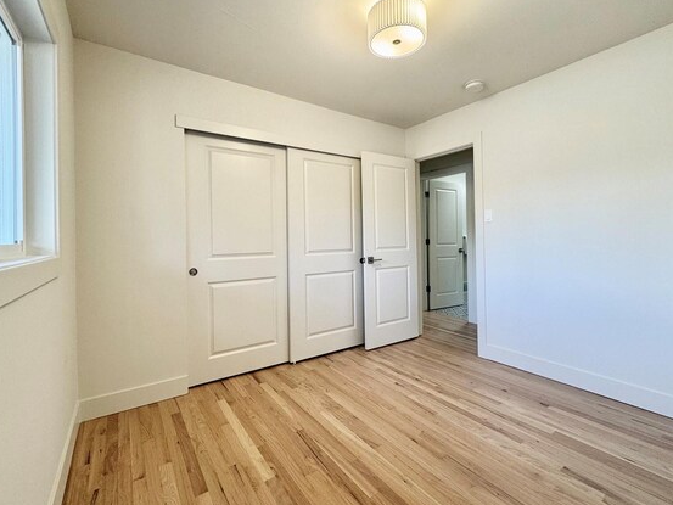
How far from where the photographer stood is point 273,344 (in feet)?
8.79

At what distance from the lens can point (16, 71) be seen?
1.23m

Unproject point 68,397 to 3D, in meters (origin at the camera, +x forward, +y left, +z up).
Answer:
(1.59, 1.35, -0.73)

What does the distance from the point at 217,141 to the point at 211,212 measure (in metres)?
0.55

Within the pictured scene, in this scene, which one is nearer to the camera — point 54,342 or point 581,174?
point 54,342

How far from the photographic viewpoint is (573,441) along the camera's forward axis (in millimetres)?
1703

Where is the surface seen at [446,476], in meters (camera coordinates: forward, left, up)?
(1.46, -0.50, -1.02)

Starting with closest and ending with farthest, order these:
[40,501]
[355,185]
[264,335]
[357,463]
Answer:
[40,501]
[357,463]
[264,335]
[355,185]

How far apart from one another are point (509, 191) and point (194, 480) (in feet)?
9.44

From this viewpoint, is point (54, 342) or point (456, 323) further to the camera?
point (456, 323)

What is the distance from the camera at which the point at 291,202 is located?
2692 mm

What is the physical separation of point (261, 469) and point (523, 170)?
8.97 feet

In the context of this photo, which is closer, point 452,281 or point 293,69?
point 293,69

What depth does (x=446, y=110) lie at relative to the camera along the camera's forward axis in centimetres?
300

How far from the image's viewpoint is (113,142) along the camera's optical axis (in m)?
1.94

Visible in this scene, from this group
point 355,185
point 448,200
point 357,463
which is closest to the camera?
point 357,463

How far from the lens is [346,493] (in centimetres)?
136

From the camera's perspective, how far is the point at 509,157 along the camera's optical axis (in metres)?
2.59

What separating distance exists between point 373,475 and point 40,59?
2.38m

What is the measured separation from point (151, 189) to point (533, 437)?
2.75 metres

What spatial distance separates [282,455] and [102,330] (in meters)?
1.35

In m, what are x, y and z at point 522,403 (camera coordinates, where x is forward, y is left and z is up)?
(2.08, -1.22, -0.98)

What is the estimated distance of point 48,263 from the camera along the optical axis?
113 centimetres
